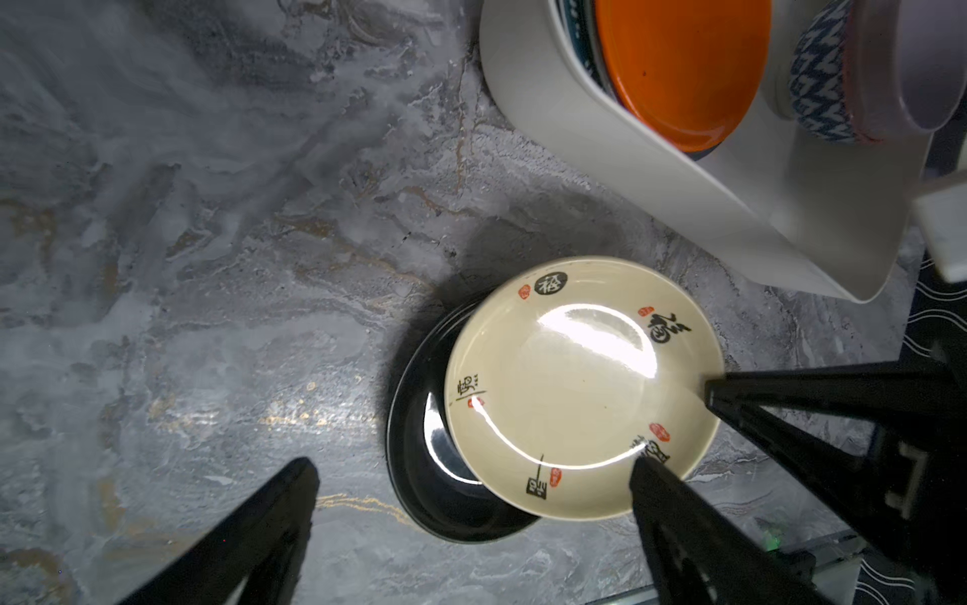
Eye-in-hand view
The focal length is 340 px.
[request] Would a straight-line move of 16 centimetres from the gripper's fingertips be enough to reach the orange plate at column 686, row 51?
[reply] No.
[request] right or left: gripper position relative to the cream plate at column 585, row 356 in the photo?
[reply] Left.
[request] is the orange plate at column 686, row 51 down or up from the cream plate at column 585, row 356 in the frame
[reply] Up.
